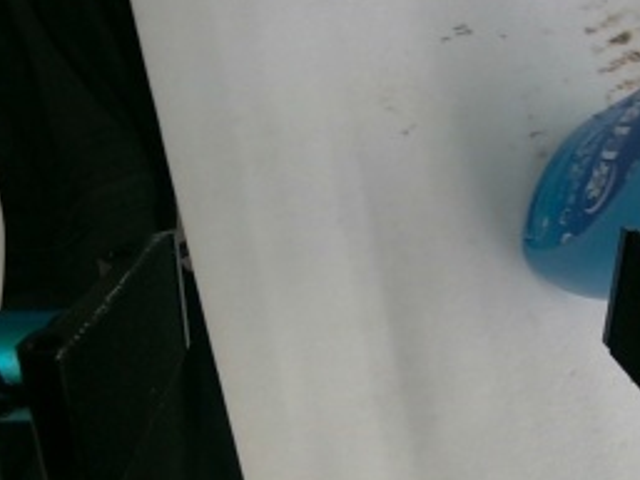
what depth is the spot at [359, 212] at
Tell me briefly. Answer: The camera is 270 mm from the spot at [359, 212].
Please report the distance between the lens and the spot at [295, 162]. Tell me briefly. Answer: The spot at [295, 162] sits about 274 mm away.
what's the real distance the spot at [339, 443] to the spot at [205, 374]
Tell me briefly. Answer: Best guess: 74 mm.
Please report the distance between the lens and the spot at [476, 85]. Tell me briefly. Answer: Approximately 269 mm.
